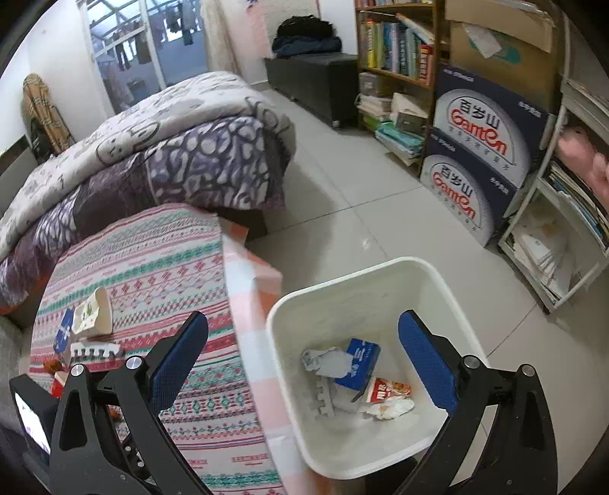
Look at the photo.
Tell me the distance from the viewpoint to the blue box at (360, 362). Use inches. Depth: 16.3 in.
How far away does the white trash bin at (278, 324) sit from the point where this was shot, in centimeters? About 26.3 cm from the camera.
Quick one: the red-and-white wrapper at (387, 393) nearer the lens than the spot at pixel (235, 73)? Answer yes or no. Yes.
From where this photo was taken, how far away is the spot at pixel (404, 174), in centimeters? Depth: 84.3 cm.
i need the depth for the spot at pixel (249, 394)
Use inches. Maybe 8.0 in.
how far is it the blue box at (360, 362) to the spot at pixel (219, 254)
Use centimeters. approx 32.6 cm
